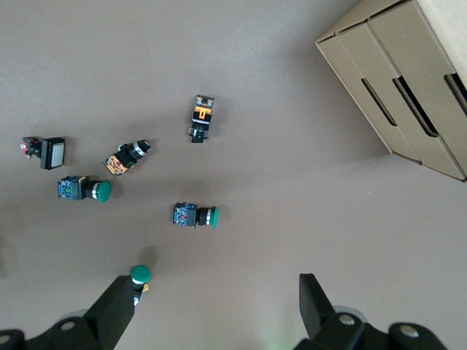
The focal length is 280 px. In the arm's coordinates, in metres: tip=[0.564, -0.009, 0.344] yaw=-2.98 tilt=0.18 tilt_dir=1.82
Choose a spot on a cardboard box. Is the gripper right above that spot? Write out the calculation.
Cardboard box: pixel (383, 50)
Going straight down, the gripper lands at: (223, 152)
Gap right in the image: about 0.175 m
Gap up in the image: about 0.145 m
Image right, in the arm's axes = (cos(yaw), sin(yaw)) = (cos(-2.98), sin(-2.98)) = (-0.987, -0.161)
Image up, in the arm's axes = (-sin(yaw), cos(yaw)) = (0.161, -0.987)
Move = gap right * image right + gap up * image up = 0.175 * (-0.987, -0.161) + 0.145 * (0.161, -0.987) = (-0.149, -0.171) m
New position = tip + move = (0.564, -0.009) + (-0.149, -0.171) = (0.415, -0.180) m
Distance to move = sqrt((-0.149)^2 + (-0.171)^2) = 0.227 m
Lined up (within 0.02 m)? 0.227 >= 0.02, so no
